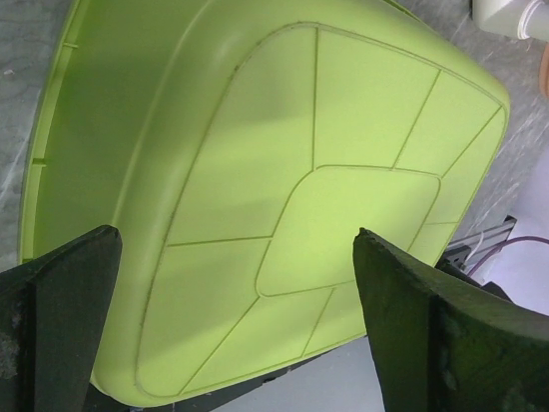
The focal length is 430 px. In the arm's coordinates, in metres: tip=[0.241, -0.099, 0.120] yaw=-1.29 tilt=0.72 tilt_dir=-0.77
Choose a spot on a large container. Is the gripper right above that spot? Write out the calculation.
Large container: pixel (270, 119)
Spot straight below the gripper: (185, 192)
Offset right in the picture ≈ 0.042 m
Offset up in the picture ≈ 0.021 m
Picture right, in the arm's axes = (cos(yaw), sin(yaw)) = (cos(-1.29), sin(-1.29)) = (0.277, -0.961)
Picture up, in the arm's axes = (-sin(yaw), cos(yaw)) = (0.961, 0.277)
Move = offset right × picture right + offset up × picture up = 0.042 × (0.277, -0.961) + 0.021 × (0.961, 0.277) = (0.032, -0.035) m
New position = tip + move = (0.241, -0.099) + (0.032, -0.035) = (0.273, -0.134) m
Distance to move = √(0.032² + (-0.035)²) = 0.047 m
Lined up (within 0.02 m)? 0.047 ≥ 0.02, so no
